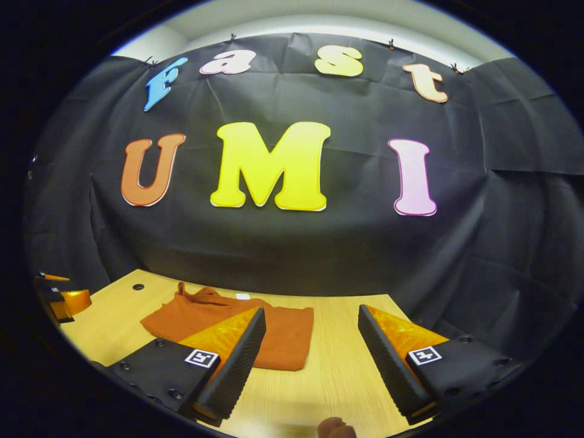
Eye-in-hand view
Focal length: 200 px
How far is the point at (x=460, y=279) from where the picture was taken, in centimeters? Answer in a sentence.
In camera coordinates, the point at (x=460, y=279) has a depth of 60.3 cm.
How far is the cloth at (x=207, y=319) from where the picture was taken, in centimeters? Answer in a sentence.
In camera coordinates, the cloth at (x=207, y=319) has a depth of 46.5 cm.
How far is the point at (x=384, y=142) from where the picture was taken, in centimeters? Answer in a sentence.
In camera coordinates, the point at (x=384, y=142) has a depth of 54.2 cm.
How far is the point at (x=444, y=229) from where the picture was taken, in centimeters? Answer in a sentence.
In camera coordinates, the point at (x=444, y=229) has a depth of 58.2 cm.
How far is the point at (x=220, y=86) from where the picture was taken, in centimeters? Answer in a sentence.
In camera coordinates, the point at (x=220, y=86) has a depth of 51.6 cm.
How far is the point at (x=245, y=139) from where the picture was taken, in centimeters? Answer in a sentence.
In camera coordinates, the point at (x=245, y=139) has a depth of 55.2 cm.
